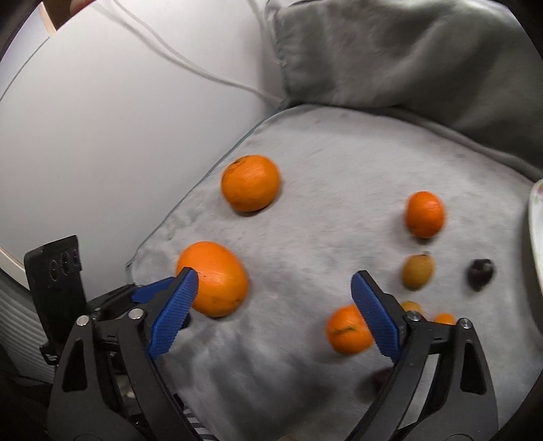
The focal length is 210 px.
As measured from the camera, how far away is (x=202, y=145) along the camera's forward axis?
318 millimetres

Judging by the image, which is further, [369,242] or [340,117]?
[340,117]

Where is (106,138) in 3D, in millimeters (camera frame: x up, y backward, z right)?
(104, -207, -231)

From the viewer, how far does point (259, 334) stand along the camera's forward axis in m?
0.163

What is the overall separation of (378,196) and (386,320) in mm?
155

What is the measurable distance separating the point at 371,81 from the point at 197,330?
0.370 metres

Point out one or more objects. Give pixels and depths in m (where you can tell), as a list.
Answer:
- white plate [536, 223]
- towel [305, 217]: 0.218 m
- tan fruit [418, 271]: 0.120 m
- folded grey blanket [407, 51]

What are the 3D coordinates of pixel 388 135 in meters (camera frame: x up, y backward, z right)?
(0.104, -0.232, 0.152)

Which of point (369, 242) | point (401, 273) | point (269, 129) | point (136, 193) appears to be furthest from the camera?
point (269, 129)

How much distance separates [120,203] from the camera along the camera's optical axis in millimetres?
257

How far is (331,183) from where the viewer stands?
0.230m

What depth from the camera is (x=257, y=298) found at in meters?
0.185

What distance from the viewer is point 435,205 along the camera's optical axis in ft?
0.418

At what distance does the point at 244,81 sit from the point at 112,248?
0.362 meters

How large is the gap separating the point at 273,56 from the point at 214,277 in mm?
336

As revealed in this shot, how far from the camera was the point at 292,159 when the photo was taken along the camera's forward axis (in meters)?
0.280

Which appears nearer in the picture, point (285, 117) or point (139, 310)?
point (139, 310)

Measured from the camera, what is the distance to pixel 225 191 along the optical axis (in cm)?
22.7
